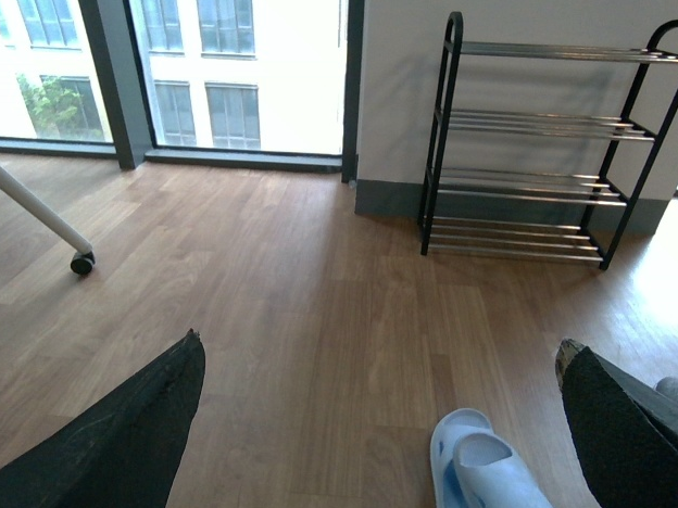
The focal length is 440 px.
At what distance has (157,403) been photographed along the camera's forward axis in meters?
0.077

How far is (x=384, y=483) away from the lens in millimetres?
588

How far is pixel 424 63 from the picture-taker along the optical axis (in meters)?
1.037

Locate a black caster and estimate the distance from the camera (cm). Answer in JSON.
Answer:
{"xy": [83, 263], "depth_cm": 103.8}

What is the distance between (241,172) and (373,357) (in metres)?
1.096

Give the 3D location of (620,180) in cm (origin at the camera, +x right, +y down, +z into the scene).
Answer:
(76.0, -19.7, 116.2)

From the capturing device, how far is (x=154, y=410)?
7.7cm

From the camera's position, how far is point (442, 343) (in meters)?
0.818

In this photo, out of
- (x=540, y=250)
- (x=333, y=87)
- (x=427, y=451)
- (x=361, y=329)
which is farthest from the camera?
(x=333, y=87)

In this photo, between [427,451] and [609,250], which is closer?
[427,451]

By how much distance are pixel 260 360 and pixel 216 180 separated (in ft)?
3.183

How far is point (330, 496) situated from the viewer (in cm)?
57.4

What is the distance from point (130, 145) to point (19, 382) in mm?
1108

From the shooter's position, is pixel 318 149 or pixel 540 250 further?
pixel 318 149

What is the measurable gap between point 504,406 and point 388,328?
0.832 ft

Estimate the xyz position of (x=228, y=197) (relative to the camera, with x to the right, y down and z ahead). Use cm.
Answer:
(-36.7, -18.9, 144.4)

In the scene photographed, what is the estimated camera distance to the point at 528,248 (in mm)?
1124

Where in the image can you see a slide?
(481, 473)

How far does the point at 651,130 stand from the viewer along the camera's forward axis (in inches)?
42.25
